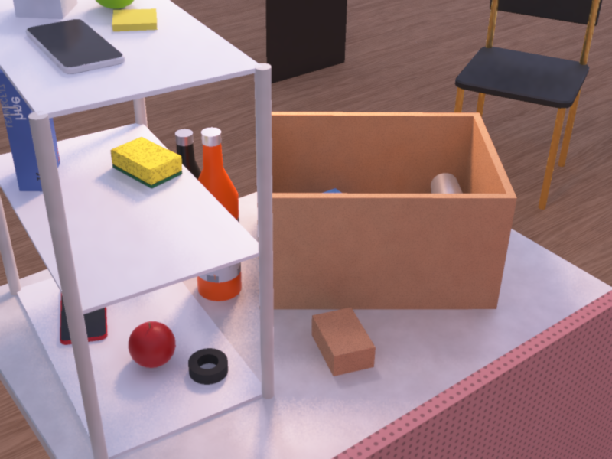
### Camera-to-pixel (210, 149) range?
[1] 227 centimetres
[2] 126 centimetres
[2]

### please estimate depth for the box at pixel (343, 341)
[1] 58 centimetres
[2] 125 centimetres
[3] 27 centimetres
[2]

### Depth-wise, which is further back, the tile at pixel (135, 20) or pixel (292, 294)?
[1] pixel (292, 294)
[2] the tile at pixel (135, 20)
[1]

### I want the one farther from the camera, pixel (475, 199) or pixel (96, 442).
[1] pixel (475, 199)
[2] pixel (96, 442)
[1]

### Could you estimate how far the sponge at pixel (146, 162) is from the camera?
[1] 169 centimetres
[2] 120 centimetres
[2]

### Could you figure out which of pixel (167, 193) and pixel (143, 305) is farther away?
[1] pixel (167, 193)
[2] pixel (143, 305)
[2]

